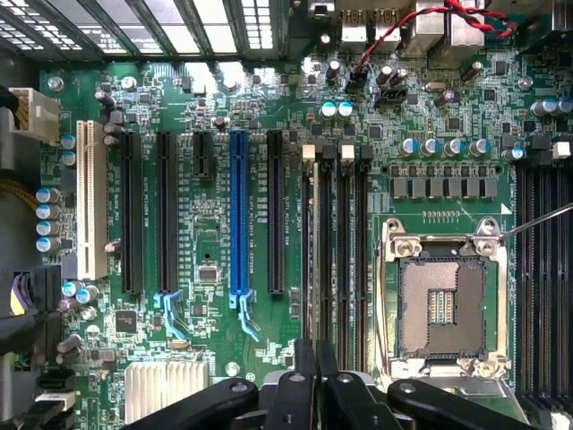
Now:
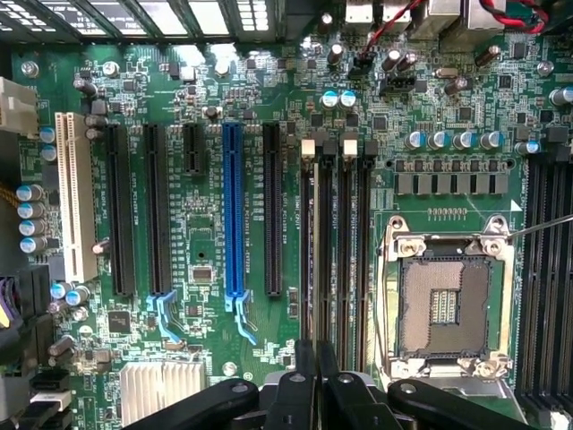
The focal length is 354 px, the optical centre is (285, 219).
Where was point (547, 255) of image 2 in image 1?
[538, 256]
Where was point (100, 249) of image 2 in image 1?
[112, 248]
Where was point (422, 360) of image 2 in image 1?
[421, 360]
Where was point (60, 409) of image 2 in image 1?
[64, 409]
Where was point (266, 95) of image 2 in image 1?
[270, 107]
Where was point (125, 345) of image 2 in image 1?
[131, 344]
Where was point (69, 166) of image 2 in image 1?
[87, 169]
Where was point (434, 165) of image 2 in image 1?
[427, 170]
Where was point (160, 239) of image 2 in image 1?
[169, 239]
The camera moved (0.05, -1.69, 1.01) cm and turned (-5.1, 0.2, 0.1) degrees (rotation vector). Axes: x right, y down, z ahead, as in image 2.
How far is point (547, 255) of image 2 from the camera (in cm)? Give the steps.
Match in image 1: (538, 256)
Lens distortion: small
Corrected for the turn = (538, 256) rotated by (5.1, -0.2, -0.1) degrees = (535, 224)
Disparity in y = 224 - 255 = -31 px
Pixels from centre = 224 - 219 = 5 px
Depth = (focal length * move down - pixels from centre * move ahead) / disparity = (354 * (-1.69) - 5 * 1.01) / (-31) = (-598.26 - 5.05) / (-31) = -603.31 / (-31) = 19.5 cm
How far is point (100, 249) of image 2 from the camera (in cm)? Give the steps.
Match in image 1: (112, 248)
Lens distortion: small
Corrected for the turn = (112, 248) rotated by (5.1, -0.2, -0.1) degrees = (111, 217)
Disparity in y = 217 - 249 = -32 px
Pixels from centre = 217 - 219 = -2 px
Depth = (focal length * move down - pixels from centre * move ahead) / disparity = (354 * (-1.69) - (-2) * 1.01) / (-32) = (-598.26 - (-2.02)) / (-32) = -596.24 / (-32) = 18.6 cm
